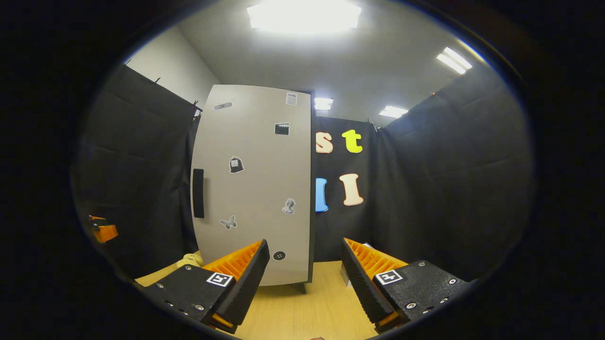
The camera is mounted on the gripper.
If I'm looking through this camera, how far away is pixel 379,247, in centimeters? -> From the viewpoint of this photo, pixel 379,247 is 98.2cm away.
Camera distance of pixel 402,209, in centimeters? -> Pixel 402,209 lies at roughly 90.6cm from the camera.
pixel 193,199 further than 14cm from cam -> yes
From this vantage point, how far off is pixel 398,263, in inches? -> The distance from the camera to pixel 398,263 is 2.9in.
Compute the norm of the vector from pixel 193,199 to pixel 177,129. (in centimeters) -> Measured point to point, pixel 193,199 and pixel 177,129 are 109.6cm apart.
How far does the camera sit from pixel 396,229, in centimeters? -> The distance from the camera to pixel 396,229 is 90.9cm.
